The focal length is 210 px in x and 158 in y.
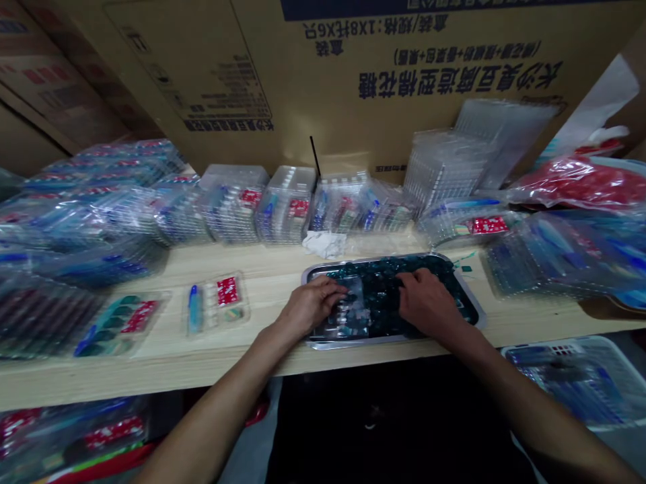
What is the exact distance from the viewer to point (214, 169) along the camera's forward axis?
2.070ft

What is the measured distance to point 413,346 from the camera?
314 mm

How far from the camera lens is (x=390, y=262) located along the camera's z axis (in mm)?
434

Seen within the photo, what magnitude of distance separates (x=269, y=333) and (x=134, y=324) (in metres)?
0.310

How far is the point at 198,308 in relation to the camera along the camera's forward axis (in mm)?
444

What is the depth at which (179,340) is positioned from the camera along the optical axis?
0.410m

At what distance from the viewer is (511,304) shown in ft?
1.104

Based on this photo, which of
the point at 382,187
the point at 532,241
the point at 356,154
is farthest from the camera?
the point at 356,154

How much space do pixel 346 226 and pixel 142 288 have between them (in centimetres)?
47.8

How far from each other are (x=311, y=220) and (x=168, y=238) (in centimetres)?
37.1

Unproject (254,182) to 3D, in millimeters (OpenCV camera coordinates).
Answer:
(-170, -201, 581)

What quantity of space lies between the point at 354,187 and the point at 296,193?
0.157 meters

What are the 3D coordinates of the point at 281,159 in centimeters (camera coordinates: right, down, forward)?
(-11.6, -32.1, 65.6)

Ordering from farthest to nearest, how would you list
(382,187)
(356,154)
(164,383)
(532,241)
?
(356,154) > (382,187) > (164,383) > (532,241)

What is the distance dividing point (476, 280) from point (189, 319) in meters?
0.554

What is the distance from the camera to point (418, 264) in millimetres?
416

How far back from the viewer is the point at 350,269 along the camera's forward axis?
0.441 meters

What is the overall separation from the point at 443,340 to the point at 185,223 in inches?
22.79

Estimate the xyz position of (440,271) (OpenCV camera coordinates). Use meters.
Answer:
(0.233, 0.078, 0.395)

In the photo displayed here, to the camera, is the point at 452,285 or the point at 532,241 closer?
the point at 532,241

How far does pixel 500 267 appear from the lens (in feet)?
1.163

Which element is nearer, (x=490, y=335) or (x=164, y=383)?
(x=490, y=335)

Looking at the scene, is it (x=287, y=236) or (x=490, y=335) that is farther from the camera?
(x=287, y=236)
